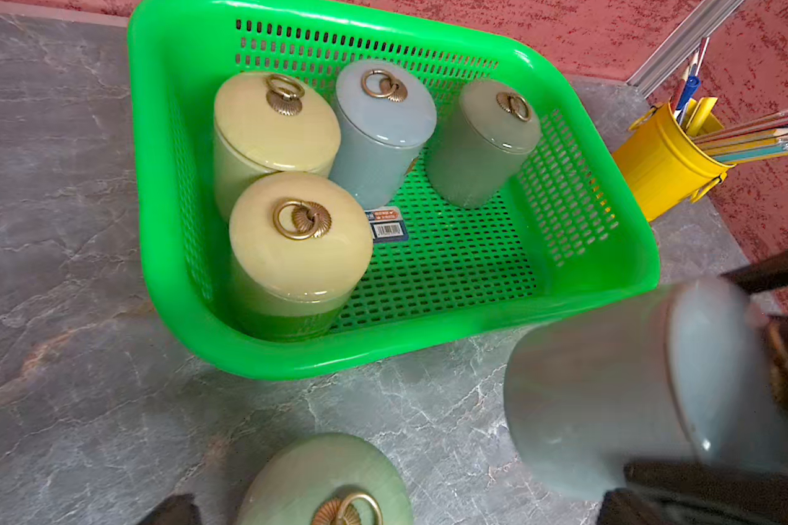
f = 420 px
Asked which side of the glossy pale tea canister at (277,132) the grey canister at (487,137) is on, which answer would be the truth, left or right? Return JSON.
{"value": "right"}
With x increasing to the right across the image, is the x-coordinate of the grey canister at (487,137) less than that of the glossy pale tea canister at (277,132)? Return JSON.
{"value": "no"}
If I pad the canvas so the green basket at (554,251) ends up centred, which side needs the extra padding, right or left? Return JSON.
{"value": "right"}
